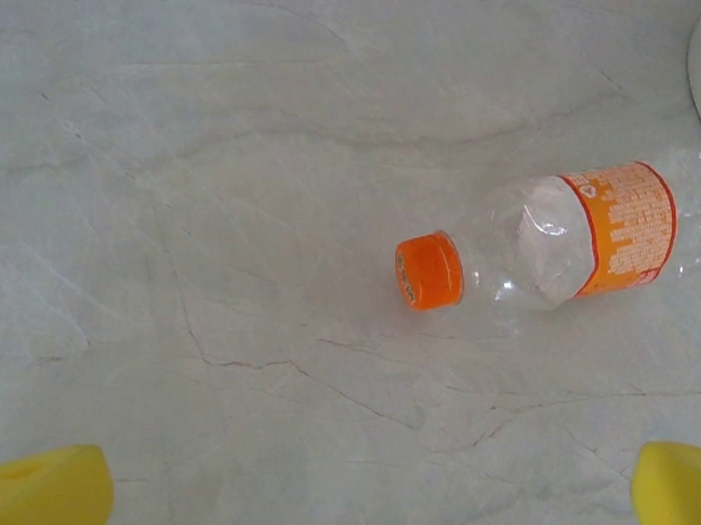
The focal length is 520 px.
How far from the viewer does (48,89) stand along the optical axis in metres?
0.257

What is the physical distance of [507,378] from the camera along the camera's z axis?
9.29 inches

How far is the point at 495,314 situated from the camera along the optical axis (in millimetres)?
247

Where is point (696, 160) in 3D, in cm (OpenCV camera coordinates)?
(15.9, -4.7, 23.4)

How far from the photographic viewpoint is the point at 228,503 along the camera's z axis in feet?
0.656

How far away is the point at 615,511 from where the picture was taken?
220 millimetres

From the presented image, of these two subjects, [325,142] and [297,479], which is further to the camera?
[325,142]

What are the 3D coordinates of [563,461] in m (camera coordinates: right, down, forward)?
(0.094, 0.088, 0.225)

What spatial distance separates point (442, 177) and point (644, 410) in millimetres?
150

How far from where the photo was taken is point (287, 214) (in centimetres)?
25.1

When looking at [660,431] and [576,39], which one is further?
[576,39]

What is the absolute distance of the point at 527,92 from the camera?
0.996 ft

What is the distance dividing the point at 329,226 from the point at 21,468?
181mm

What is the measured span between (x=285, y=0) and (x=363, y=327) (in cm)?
19.6

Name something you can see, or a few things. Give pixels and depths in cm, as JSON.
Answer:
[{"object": "bench", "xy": [216, 114], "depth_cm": 26.6}]

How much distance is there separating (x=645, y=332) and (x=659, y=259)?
5.5 cm

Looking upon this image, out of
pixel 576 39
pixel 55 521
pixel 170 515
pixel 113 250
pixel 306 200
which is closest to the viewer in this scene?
pixel 55 521

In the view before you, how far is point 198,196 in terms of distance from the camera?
0.247 m
